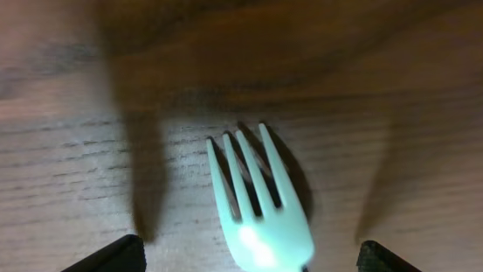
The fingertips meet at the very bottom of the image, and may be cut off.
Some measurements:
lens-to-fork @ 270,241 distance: 85 mm
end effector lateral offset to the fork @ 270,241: 7 mm right
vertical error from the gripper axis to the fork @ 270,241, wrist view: 12 mm up
